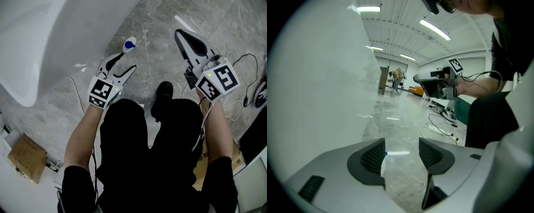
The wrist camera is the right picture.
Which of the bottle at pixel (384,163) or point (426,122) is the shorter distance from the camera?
The bottle at pixel (384,163).

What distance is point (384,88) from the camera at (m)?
Approximately 1.818 m.

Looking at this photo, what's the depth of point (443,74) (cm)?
Approximately 17.6 cm.

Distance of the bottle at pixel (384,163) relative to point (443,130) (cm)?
Approximately 87.1 cm.

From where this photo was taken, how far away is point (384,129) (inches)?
Approximately 21.4 in.

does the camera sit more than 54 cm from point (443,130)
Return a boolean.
True

